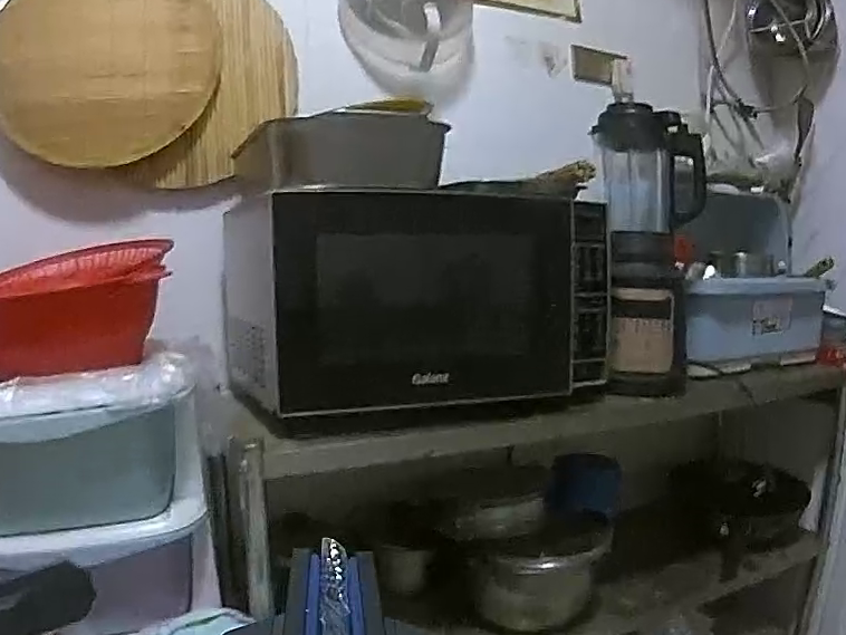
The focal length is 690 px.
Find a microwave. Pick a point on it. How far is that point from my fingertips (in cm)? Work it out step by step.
Where the fingertips would meet: at (335, 593), depth ≈ 12.9 cm
Microwave: at (365, 302), depth ≈ 77.1 cm
Ahead = object depth - fingertip depth = 77.1 - 12.9 = 64.2 cm
Right of the fingertips ≈ 3.9 cm
Down from the fingertips ≈ -15.1 cm
Total distance = √(ahead² + right² + down²) = √(64.2² + 3.9² + (-15.1)²) = 66.1 cm
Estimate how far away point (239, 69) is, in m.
0.994
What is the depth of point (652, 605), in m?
1.003
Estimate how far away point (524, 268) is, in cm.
80.9
